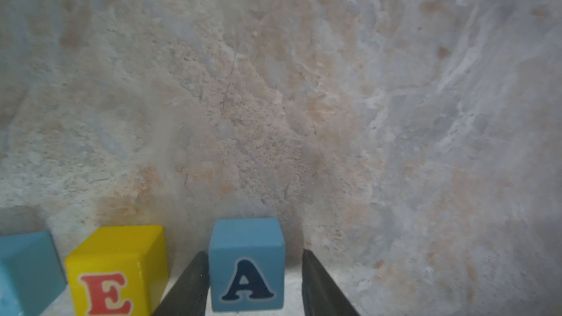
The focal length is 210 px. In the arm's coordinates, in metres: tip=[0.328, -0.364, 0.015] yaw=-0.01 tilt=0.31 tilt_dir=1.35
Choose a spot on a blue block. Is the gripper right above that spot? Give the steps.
Blue block: at (16, 279)
Going straight down, the gripper lands at: (258, 255)
Offset right in the picture ≈ -0.091 m
Offset up in the picture ≈ 0.005 m (as if seen from straight overhead; perspective puts the point's pixel below the landing spot)
Picture right, in the arm's axes = (cos(yaw), sin(yaw)) = (cos(-0.01), sin(-0.01)) = (1.000, -0.010)
Picture up, in the arm's axes = (-sin(yaw), cos(yaw)) = (0.010, 1.000)
Move = offset right × picture right + offset up × picture up = -0.091 × (1.000, -0.010) + 0.005 × (0.010, 1.000) = (-0.091, 0.006) m
New position = tip + move = (0.328, -0.364) + (-0.091, 0.006) = (0.237, -0.358) m
Distance to move = √((-0.091)² + 0.006²) = 0.091 m
Lined up (within 0.02 m)? 0.091 ≥ 0.02, so no
